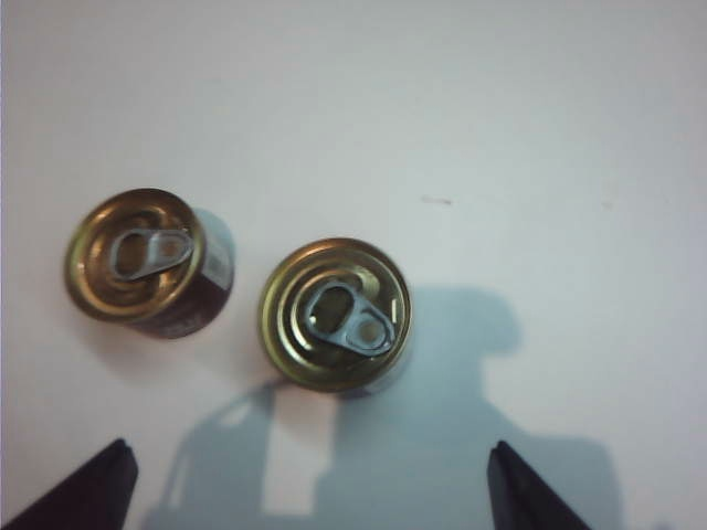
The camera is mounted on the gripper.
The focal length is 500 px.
Query: Longest visible extent of the gold pull-tab lid seen at (144,253)? Tell me briefly.
Result: 1.3 in, roughly.
Query: What is the distance between the camera and the gold pull-tab lid seen at (144,253)? Tell me briefly.
Result: About 7.7 in from the camera.
